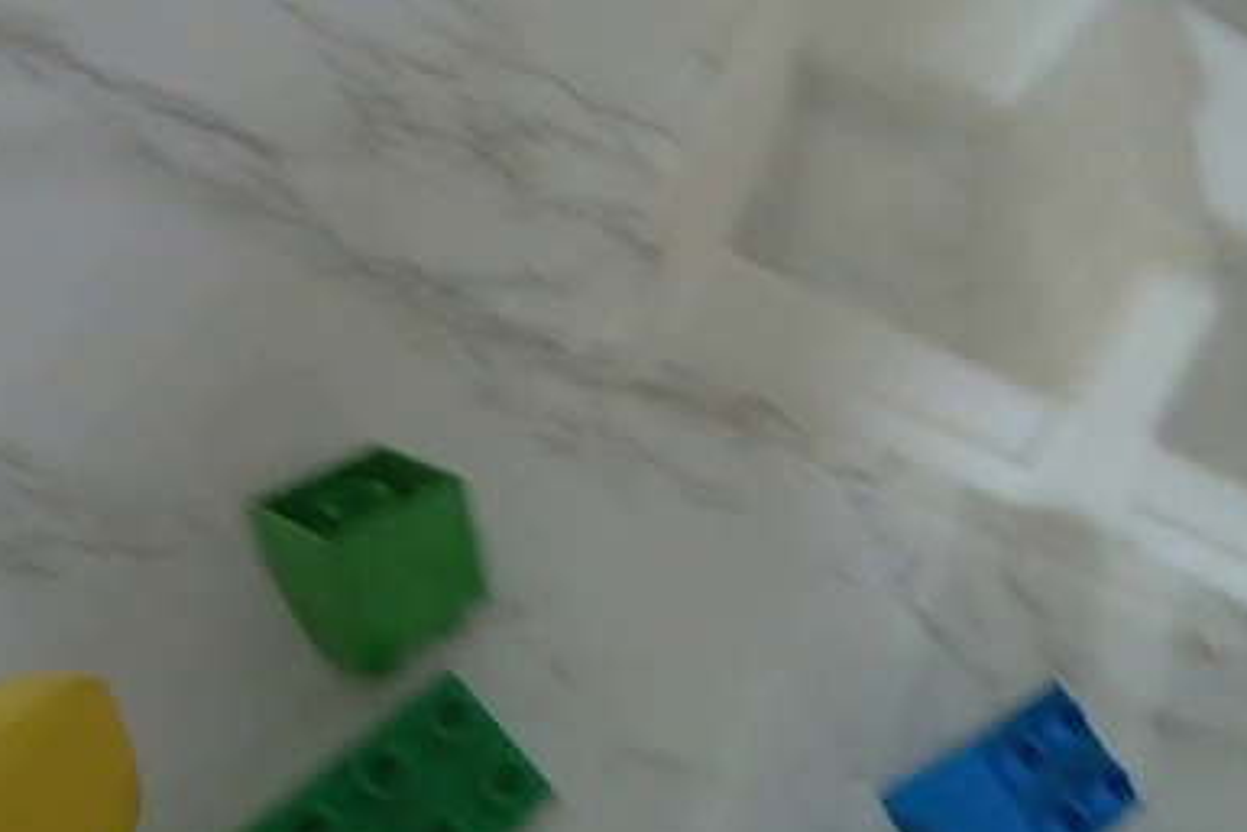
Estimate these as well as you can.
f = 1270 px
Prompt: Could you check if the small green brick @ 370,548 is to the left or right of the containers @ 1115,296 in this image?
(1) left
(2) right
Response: 1

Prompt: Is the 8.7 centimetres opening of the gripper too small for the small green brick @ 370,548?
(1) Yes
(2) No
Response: 2

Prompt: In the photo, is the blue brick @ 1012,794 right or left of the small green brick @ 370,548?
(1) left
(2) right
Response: 2

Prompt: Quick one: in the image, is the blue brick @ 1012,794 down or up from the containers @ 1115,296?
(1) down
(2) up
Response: 1

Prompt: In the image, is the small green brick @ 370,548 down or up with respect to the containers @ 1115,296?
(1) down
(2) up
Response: 1

